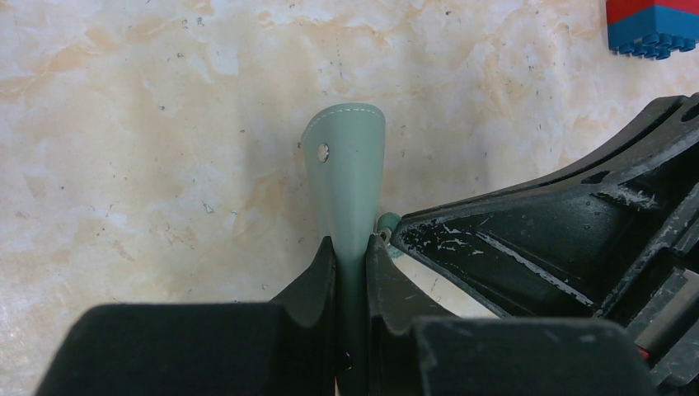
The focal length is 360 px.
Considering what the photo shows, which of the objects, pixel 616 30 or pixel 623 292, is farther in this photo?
pixel 616 30

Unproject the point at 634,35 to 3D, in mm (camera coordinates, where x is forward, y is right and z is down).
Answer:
(263, 208, -121)

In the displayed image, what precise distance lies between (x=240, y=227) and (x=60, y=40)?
10.7cm

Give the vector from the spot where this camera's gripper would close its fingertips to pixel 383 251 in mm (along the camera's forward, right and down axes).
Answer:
(-26, 10, -1)

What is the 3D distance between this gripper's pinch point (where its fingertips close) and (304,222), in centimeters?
4.3

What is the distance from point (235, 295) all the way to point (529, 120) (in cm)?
21.7

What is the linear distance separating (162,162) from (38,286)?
0.224 ft

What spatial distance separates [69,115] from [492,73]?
0.231m

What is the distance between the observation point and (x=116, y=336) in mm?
33

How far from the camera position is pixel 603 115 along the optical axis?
10.83 inches

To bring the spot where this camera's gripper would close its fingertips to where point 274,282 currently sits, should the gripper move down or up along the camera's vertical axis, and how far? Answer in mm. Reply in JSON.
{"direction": "down", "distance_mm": 23}

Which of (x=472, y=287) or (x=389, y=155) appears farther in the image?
(x=389, y=155)

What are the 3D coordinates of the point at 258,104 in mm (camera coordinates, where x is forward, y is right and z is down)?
(176, -48, -46)

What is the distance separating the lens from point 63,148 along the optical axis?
146 mm

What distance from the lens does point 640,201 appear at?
11.5cm

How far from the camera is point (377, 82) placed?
201 millimetres

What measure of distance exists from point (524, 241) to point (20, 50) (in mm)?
214

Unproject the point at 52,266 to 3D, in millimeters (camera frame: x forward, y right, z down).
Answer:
(143, -123, 28)

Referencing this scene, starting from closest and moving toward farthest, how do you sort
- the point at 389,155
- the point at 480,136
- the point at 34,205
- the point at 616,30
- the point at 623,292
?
the point at 623,292, the point at 34,205, the point at 389,155, the point at 480,136, the point at 616,30

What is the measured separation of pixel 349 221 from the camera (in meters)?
0.121

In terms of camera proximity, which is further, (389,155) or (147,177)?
(389,155)

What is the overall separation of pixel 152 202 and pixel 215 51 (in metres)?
0.076

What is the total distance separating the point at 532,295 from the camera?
5.50 inches

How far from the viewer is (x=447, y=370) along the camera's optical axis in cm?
3.6

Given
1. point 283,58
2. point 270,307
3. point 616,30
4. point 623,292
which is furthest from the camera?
point 616,30

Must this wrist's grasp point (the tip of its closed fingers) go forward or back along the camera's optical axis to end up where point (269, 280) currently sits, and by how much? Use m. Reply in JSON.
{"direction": "forward", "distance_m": 0.027}

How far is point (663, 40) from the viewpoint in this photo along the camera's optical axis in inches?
10.27
